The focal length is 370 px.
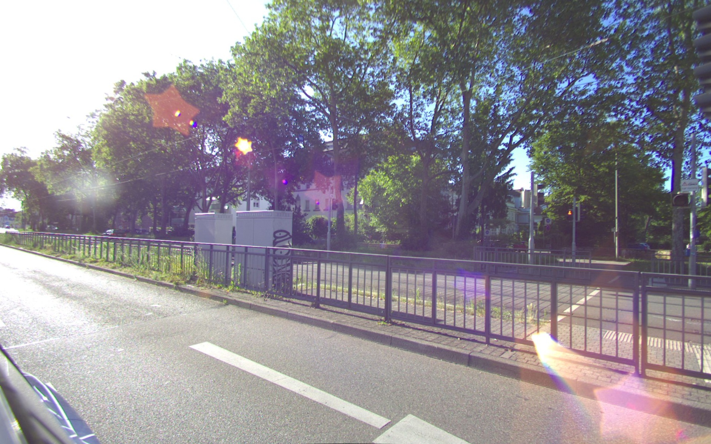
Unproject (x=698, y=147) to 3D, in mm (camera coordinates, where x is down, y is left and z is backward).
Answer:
(-3999, -19549, -20725)

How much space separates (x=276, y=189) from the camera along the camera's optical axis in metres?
33.2

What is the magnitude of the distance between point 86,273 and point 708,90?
14.4 metres

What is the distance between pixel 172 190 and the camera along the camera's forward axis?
163ft

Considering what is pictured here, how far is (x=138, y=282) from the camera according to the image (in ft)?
31.0

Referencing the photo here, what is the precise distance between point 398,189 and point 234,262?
36098 mm

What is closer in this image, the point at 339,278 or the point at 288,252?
the point at 288,252

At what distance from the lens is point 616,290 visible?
957 cm

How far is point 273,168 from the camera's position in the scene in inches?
1574

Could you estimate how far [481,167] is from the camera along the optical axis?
22.3m

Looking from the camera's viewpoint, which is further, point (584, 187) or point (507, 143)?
point (584, 187)

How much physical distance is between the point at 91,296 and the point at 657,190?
53285 millimetres

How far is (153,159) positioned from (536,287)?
3488cm

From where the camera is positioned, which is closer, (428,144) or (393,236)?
(428,144)

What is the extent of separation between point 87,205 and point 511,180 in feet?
273

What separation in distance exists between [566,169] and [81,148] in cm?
7195

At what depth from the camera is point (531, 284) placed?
10.6m

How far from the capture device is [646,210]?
42.2 m

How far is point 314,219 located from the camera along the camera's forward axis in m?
52.4

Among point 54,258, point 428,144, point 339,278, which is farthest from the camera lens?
point 428,144

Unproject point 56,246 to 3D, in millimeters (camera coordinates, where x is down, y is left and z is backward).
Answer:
(1373, 16177, -20341)

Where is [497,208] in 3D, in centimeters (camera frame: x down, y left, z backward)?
(-161, -1987, -4963)

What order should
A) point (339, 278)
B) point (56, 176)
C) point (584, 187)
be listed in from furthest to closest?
point (56, 176), point (584, 187), point (339, 278)
